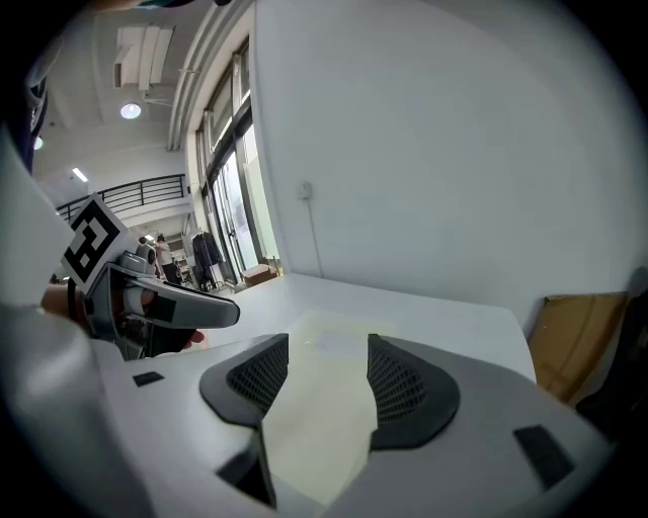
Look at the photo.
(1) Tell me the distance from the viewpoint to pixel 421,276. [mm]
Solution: Roughly 562 mm.
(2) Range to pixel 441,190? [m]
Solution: Roughly 0.434 m.
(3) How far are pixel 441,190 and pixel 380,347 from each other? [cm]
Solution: Roughly 60.0 cm.
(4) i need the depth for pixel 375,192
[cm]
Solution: Roughly 59.2 cm.
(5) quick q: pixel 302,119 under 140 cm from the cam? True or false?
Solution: True.
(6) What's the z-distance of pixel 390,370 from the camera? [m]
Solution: Roughly 0.065 m.
